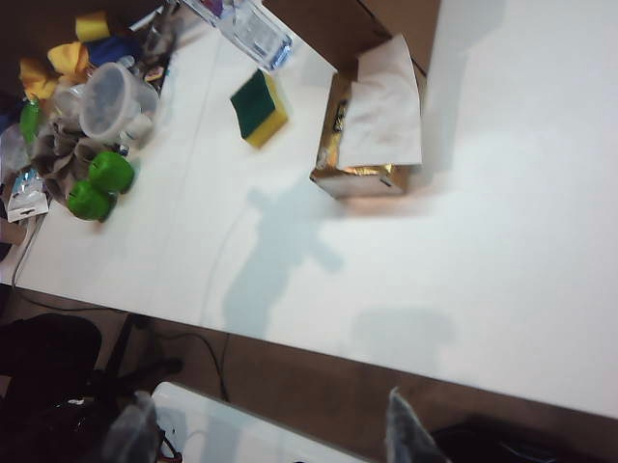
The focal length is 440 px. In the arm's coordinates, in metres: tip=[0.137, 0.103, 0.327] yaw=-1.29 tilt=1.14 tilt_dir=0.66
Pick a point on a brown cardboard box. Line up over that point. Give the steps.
Brown cardboard box: at (342, 29)
Spot straight below the gripper: (578, 436)
Error right in the image ≈ -0.111 m
Error up in the image ≈ 0.370 m
Image right, in the arm's axes = (cos(yaw), sin(yaw)) = (cos(-1.29), sin(-1.29)) = (0.277, -0.961)
Image up, in the arm's axes = (-sin(yaw), cos(yaw)) = (0.961, 0.277)
Move = error right × image right + error up × image up = -0.111 × (0.277, -0.961) + 0.370 × (0.961, 0.277) = (0.325, 0.209) m
New position = tip + move = (0.137, 0.103) + (0.325, 0.209) = (0.462, 0.312) m
Length of the move = √(0.325² + 0.209²) = 0.386 m
Lined up before moving (within 0.02 m)? 0.386 ≥ 0.02, so no
